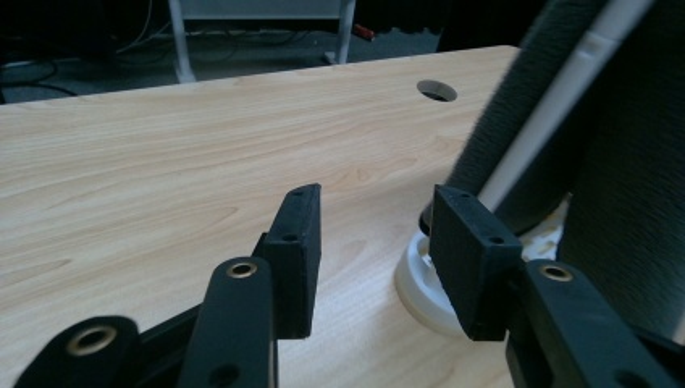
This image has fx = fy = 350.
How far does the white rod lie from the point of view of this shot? approx. 11.2 cm
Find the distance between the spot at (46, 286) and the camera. approx. 18.8 cm
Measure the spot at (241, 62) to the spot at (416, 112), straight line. approx. 151.2 cm
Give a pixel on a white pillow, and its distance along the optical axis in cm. no white pillow in view
